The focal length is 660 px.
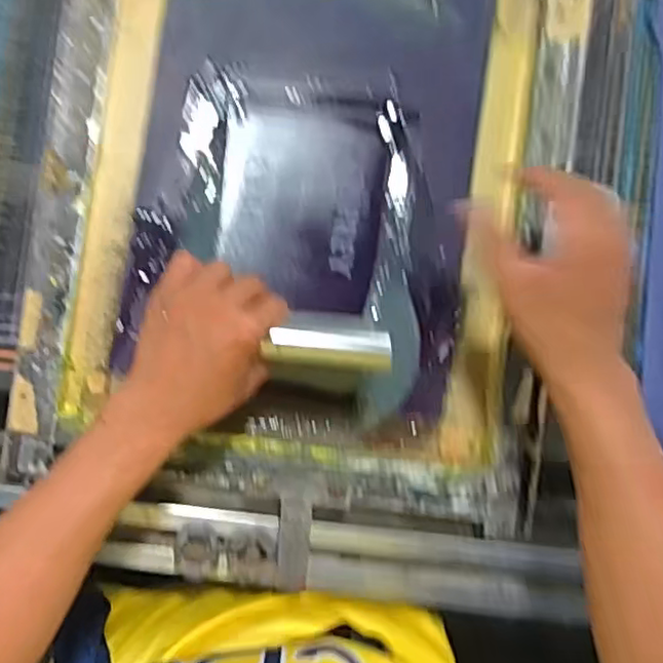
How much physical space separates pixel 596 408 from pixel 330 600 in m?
0.287

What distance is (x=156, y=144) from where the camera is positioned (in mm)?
531

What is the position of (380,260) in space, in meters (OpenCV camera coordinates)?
(0.033, -0.063, 0.570)

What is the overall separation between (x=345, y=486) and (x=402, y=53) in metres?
0.362

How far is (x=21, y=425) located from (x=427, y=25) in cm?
47.4

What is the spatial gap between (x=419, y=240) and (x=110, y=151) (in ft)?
0.886

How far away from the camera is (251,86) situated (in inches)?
21.59

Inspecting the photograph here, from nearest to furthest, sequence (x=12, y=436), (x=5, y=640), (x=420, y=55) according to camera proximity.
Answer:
(x=5, y=640) < (x=12, y=436) < (x=420, y=55)

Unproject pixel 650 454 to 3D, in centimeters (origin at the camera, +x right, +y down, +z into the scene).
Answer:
(17.7, 6.9, 42.4)

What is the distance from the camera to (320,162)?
563mm

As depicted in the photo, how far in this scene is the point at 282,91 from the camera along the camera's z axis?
554mm

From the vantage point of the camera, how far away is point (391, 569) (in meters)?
0.576

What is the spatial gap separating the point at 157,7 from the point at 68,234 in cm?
20.8

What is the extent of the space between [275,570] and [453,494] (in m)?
0.155

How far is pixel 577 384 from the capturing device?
433 millimetres

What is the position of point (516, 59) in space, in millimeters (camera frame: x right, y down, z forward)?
(147, -232, 578)

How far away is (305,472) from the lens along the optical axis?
531 mm

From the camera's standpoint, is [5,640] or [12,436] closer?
[5,640]

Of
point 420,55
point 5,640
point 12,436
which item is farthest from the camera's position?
point 420,55

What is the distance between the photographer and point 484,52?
0.578 meters

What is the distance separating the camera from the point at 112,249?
0.525 m

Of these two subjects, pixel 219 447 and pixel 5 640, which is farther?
pixel 219 447
